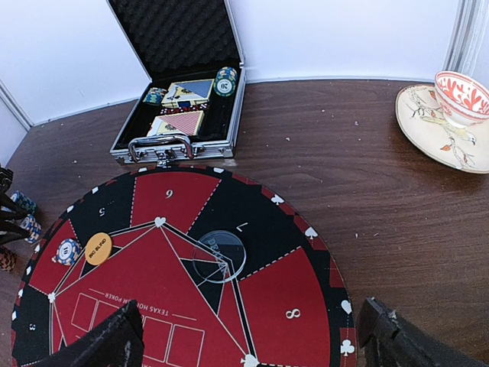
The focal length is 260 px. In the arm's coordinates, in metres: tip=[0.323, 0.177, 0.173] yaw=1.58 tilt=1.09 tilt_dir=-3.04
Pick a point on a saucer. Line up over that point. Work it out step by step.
Saucer: at (459, 148)
Where the gripper would land: (281, 339)
Offset right in the image ≈ 0.292 m
Offset up in the image ≈ 0.205 m
Image right, in the arm's axes = (cos(yaw), sin(yaw)) = (cos(1.58), sin(1.58)) = (-0.009, 1.000)
Image up, in the arm's axes = (-sin(yaw), cos(yaw)) = (-1.000, -0.009)
Move = offset right · image right + offset up · image up = 0.292 · (-0.009, 1.000) + 0.205 · (-1.000, -0.009) = (-0.208, 0.290) m
Target = tip + move = (0.323, 0.177) + (-0.208, 0.290) = (0.115, 0.467) m
Distance to move = √((-0.208)² + 0.290²) = 0.357 m
Lined up before the move (within 0.02 m)? 0.357 ≥ 0.02, so no
